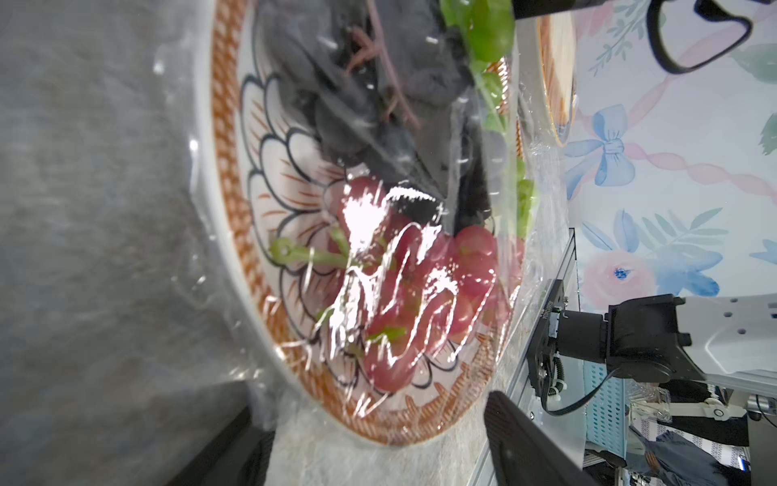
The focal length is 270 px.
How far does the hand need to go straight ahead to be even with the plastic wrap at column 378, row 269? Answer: roughly 2.1 centimetres
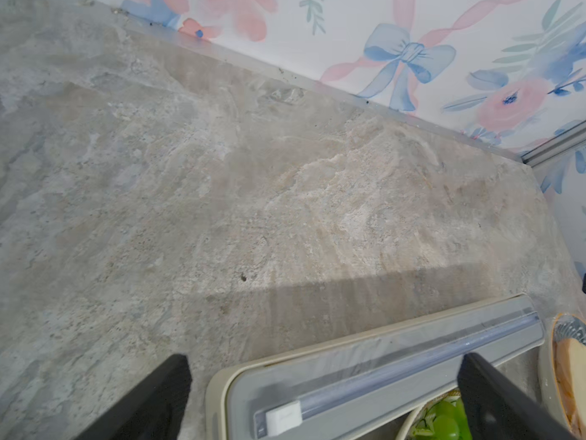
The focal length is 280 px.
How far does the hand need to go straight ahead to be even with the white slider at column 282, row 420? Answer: roughly 2.4 centimetres
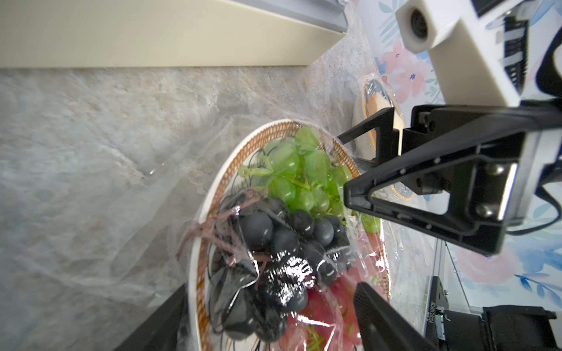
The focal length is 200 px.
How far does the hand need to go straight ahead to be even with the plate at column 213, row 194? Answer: roughly 1.8 centimetres
